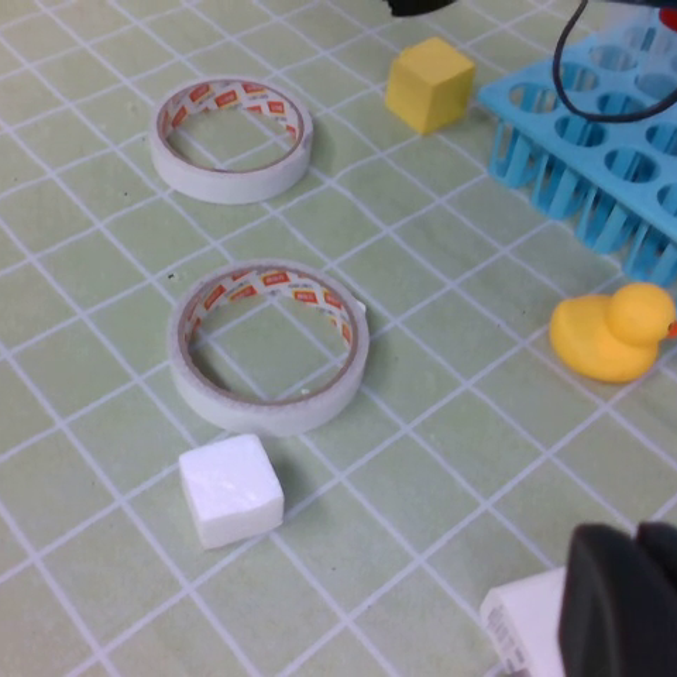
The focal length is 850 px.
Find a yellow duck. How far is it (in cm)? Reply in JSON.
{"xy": [607, 337], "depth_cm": 41.4}
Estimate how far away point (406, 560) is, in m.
0.361
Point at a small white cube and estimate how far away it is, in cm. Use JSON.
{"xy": [230, 485], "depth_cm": 35.2}
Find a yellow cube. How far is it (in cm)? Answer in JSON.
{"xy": [430, 78], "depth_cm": 52.4}
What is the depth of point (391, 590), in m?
0.353
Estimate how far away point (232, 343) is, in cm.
43.2
